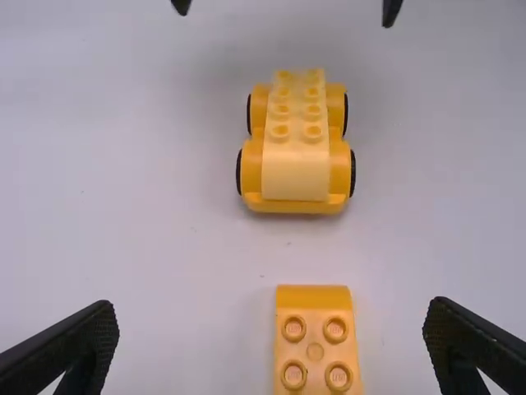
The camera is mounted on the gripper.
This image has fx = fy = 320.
how far do I still have to push forward to be even with the car @ <296, 157>
I'd say 7 cm.
how far is the car @ <296, 157> off the gripper centerline, left or right?
Roughly 1 cm right for the car @ <296, 157>.
Give the two-axis move, ignoring depth, that centers the gripper on the block @ <316, 341>.
Move 2 cm right and 3 cm down.
Tell me whether the jaws would still fall short of the block @ <316, 341> once pushed 3 cm along their axis.
No.
